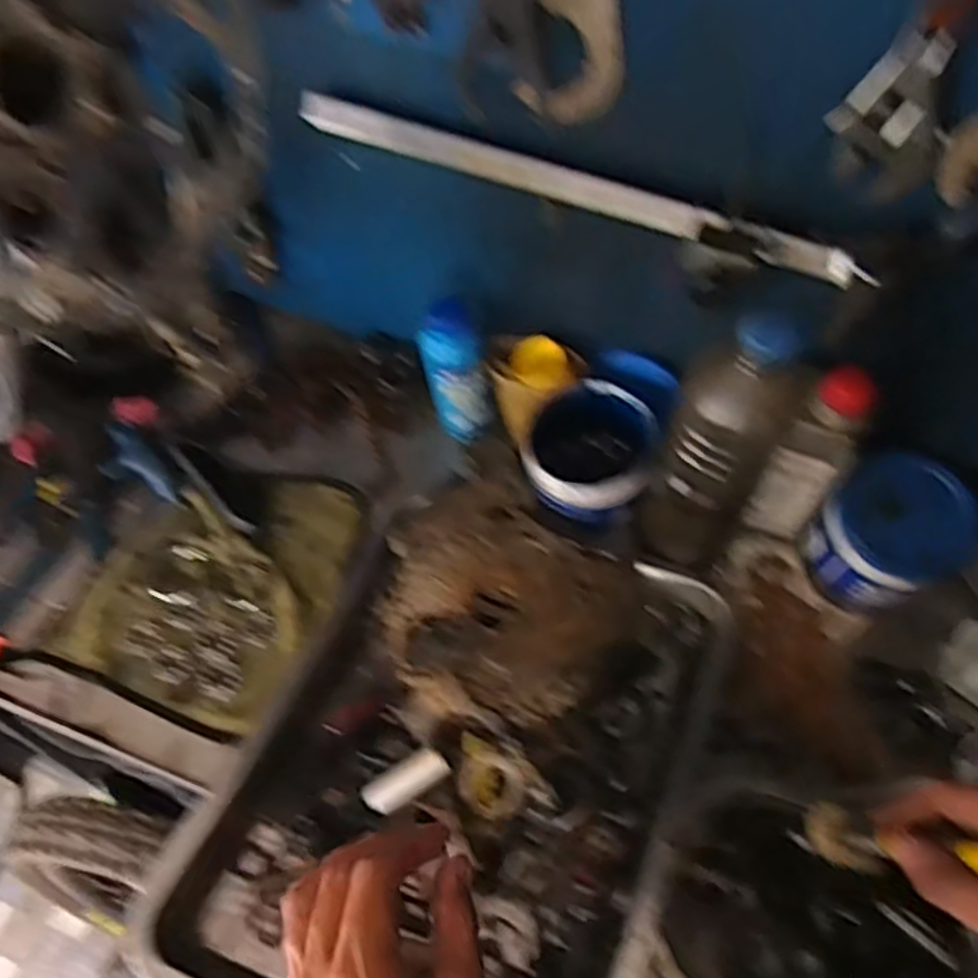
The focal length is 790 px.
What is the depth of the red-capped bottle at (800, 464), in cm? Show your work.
Endpoints: (865, 371), (762, 534)
Real span: about 14.8 cm
Apparent span = sqrt((865 - 762)^2 + (534 - 371)^2) = 193 px
Depth = focal length * real span / apparent span = 790 * 14.8 / 193 = 60.6 cm
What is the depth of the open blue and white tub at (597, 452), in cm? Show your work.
Endpoints: (592, 378), (592, 526)
Real span: about 12.2 cm
Apparent span = 526 - 378 = 148 px
Depth = focal length * real span / apparent span = 790 * 12.2 / 148 = 65.1 cm
